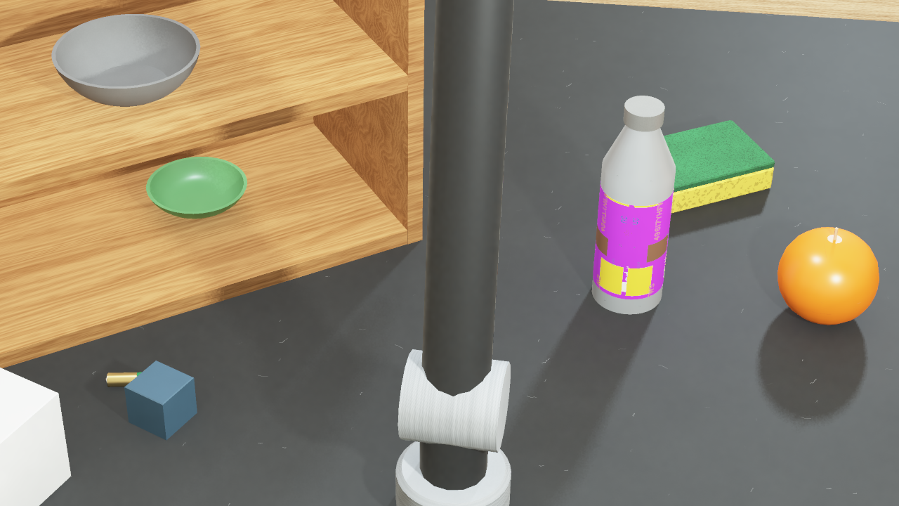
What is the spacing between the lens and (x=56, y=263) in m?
1.427

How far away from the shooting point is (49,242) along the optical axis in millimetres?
1451

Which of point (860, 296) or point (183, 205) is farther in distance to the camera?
point (183, 205)

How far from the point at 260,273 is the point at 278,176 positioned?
13.7 centimetres

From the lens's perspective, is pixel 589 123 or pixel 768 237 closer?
pixel 768 237

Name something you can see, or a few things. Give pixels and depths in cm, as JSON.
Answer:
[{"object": "sponge", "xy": [716, 165], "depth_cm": 152.9}]

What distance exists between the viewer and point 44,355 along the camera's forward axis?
53.46 inches

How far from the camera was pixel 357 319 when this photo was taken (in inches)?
55.07

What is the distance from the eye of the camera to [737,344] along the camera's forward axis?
1382 millimetres

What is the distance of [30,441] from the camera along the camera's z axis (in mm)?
1195

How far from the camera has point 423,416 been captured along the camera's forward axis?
1.156 m

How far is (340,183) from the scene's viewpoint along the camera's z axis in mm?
1525

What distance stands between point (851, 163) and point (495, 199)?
0.597 m

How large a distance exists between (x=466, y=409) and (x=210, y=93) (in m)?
0.360

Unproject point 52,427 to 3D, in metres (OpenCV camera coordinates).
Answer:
(-0.271, 0.119, 1.213)

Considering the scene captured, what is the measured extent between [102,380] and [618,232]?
0.407m

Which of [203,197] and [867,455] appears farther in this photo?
[203,197]

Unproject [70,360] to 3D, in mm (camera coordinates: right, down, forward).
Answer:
(-289, 82, 1353)
